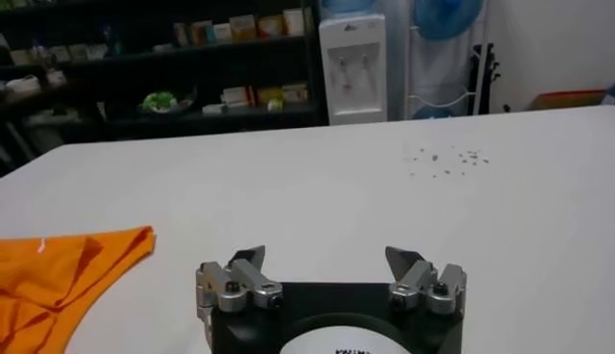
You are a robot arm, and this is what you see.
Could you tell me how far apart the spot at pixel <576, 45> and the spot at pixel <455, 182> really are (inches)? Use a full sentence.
The Euclidean distance from the spot at pixel <576, 45> to the spot at pixel <455, 182> measures 70.2 in.

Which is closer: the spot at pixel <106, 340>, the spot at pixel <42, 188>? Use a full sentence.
Comparing the spot at pixel <106, 340> and the spot at pixel <42, 188>, the smaller distance from the camera belongs to the spot at pixel <106, 340>.

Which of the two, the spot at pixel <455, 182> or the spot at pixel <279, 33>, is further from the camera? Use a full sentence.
Between the spot at pixel <455, 182> and the spot at pixel <279, 33>, the object deeper in the scene is the spot at pixel <279, 33>.

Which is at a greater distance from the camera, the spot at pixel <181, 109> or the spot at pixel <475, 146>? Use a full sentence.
Between the spot at pixel <181, 109> and the spot at pixel <475, 146>, the object deeper in the scene is the spot at pixel <181, 109>.

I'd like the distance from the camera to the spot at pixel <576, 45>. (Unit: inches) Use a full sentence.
The spot at pixel <576, 45> is at a depth of 63.2 in.

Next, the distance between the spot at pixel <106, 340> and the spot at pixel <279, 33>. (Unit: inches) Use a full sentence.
The real-world distance between the spot at pixel <106, 340> and the spot at pixel <279, 33> is approximately 66.5 in.

